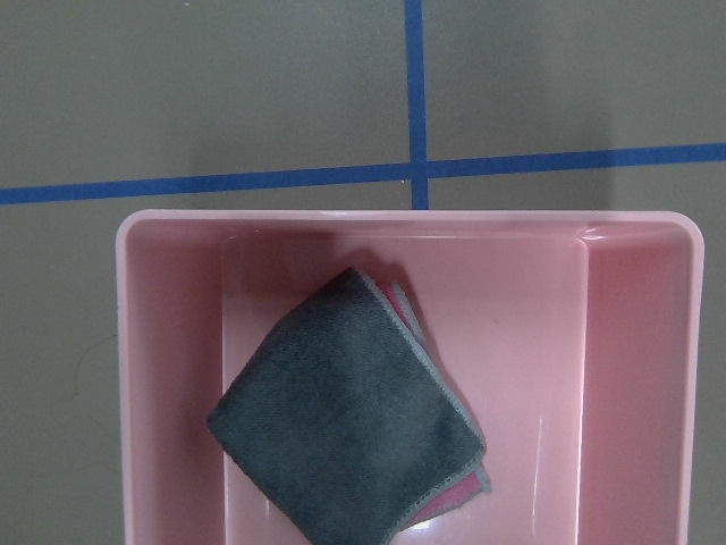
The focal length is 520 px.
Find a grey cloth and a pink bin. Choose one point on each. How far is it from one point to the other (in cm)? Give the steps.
Grey cloth: pixel (342, 419), depth ≈ 30.6 cm
Pink bin: pixel (558, 315), depth ≈ 31.3 cm
Gap in the image plane ≈ 14.2 cm
Depth gap = 31.3 − 30.6 = 0.7 cm
Straight-line distance = √(gap in the image plane² + depth gap²) = √(14.2² + 0.7²) = 14.2 cm
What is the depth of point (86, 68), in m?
0.328
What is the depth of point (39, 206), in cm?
33.8
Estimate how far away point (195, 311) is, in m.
0.297
